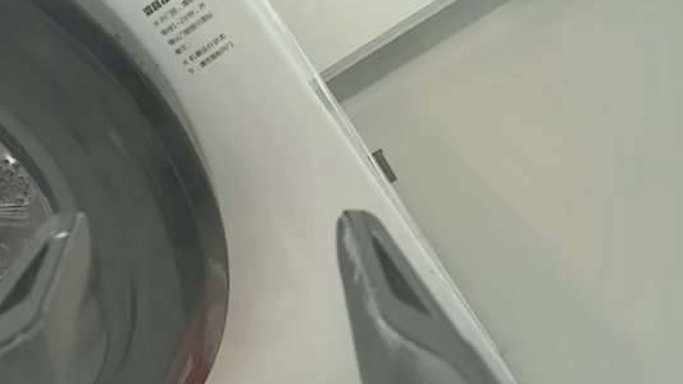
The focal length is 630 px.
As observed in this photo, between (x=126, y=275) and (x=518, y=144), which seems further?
(x=518, y=144)

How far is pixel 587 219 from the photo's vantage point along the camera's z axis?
27.56 inches

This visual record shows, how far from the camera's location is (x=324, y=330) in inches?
19.39

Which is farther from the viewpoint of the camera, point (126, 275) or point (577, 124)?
point (577, 124)

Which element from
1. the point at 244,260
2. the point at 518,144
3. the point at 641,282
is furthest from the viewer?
the point at 518,144

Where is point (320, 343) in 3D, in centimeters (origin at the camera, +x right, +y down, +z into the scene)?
(-1.7, 11.9, 49.8)

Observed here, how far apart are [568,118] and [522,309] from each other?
0.284 m

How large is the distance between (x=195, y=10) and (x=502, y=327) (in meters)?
0.453

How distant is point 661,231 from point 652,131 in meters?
0.143

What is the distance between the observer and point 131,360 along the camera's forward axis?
0.415m

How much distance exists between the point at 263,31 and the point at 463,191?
0.517 metres

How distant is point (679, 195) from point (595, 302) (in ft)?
0.455

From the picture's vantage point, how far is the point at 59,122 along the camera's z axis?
33.8 centimetres

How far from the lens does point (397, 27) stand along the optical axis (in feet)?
3.514

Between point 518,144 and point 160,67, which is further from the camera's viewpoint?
point 518,144

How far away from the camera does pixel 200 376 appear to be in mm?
432

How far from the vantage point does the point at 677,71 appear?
78.8 cm

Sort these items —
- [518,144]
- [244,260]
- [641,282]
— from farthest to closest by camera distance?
[518,144] → [641,282] → [244,260]

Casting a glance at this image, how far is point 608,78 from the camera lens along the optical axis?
0.842m

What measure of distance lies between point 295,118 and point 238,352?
19.5cm

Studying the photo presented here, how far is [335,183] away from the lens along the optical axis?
43.1cm

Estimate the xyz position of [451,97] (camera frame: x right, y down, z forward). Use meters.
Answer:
(0.163, -0.144, 1.011)

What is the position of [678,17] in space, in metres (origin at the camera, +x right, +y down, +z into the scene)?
(0.406, -0.214, 0.852)
